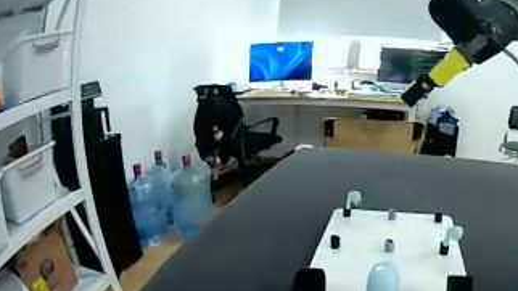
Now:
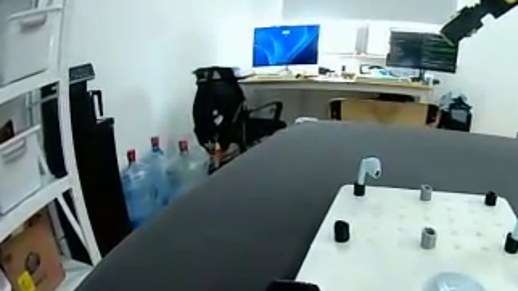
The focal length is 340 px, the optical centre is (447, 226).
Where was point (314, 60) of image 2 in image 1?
[308, 75]
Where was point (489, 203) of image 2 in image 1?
[437, 220]
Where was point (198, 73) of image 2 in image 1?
[198, 90]
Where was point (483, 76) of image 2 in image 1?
[469, 90]
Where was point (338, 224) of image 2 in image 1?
[333, 237]
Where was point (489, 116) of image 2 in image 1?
[475, 129]
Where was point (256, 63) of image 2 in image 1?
[252, 78]
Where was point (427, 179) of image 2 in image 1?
[395, 203]
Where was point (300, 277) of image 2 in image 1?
[311, 266]
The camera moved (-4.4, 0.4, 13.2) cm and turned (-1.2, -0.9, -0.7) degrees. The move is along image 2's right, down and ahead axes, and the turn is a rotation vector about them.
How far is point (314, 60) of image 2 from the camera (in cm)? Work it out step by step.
In image 1: (308, 75)
Lens distortion: too large to triangulate
Estimated depth ≈ 232.8 cm
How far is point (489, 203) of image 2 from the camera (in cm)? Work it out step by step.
In image 1: (437, 220)
Lens distortion: small
Without the rotation = (437, 220) rotated by (1.2, 0.9, 0.7) degrees = (442, 213)
Shift in x = 442 − 489 = -47 px
Pixels from centre = 442 − 447 = -5 px
Depth = (focal length × move right − pixels from centre × move ahead) / shift = (340 × (-4.4) − (-5) × 13.2) / (-47) = (-1496 − (-66)) / (-47) = -1430 / (-47) = 30.4 cm
